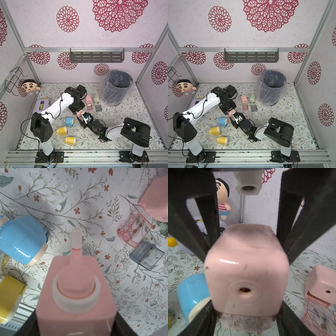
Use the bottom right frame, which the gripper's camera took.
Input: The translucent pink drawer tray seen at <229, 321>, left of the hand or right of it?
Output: Left.
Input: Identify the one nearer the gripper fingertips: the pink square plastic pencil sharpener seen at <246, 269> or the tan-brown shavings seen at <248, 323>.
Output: The tan-brown shavings.
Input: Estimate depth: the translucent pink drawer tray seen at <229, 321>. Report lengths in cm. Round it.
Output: 8 centimetres.
